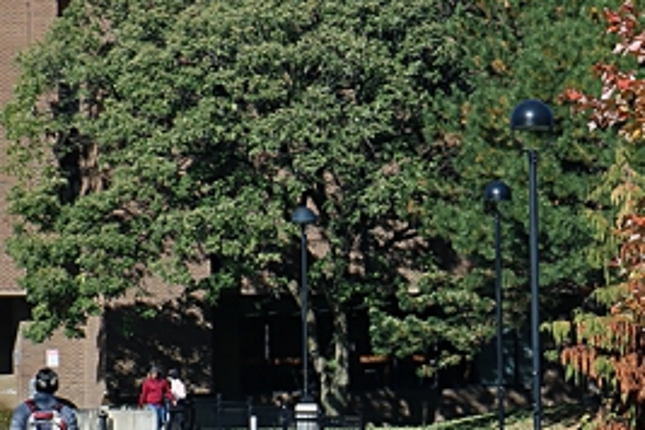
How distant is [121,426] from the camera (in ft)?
116

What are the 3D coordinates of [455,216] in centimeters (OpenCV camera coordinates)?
(278, 2, 3677)

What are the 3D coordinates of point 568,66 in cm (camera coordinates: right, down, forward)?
(464, -280, 3303)

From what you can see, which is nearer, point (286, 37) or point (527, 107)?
point (527, 107)

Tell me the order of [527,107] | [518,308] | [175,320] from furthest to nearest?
[175,320] > [518,308] > [527,107]

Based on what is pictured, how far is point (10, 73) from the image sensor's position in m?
46.9

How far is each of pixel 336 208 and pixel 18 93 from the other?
27.4 ft

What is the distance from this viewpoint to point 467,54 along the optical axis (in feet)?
124

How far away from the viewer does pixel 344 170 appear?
1533 inches

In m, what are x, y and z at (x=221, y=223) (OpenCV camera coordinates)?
(-2.20, 0.18, 38.14)

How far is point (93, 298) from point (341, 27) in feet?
27.5

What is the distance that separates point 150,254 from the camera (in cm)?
3976

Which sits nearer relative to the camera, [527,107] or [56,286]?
[527,107]

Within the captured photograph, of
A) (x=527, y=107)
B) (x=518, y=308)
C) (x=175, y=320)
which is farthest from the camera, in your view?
(x=175, y=320)

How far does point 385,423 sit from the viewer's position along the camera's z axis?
46777 mm

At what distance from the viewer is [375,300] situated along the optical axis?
135 feet

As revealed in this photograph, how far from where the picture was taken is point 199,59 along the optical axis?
130 ft

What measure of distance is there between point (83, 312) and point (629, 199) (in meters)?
21.9

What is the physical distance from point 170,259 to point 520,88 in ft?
33.7

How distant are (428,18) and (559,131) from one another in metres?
5.88

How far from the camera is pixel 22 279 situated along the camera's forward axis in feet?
137

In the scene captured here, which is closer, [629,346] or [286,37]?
[629,346]

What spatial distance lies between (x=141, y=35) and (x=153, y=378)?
889cm
